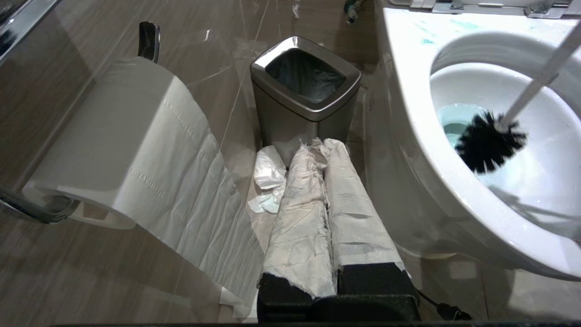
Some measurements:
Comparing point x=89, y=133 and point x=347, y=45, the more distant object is point x=347, y=45.
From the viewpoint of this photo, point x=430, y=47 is 52 cm away.
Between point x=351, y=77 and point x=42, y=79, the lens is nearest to point x=42, y=79.
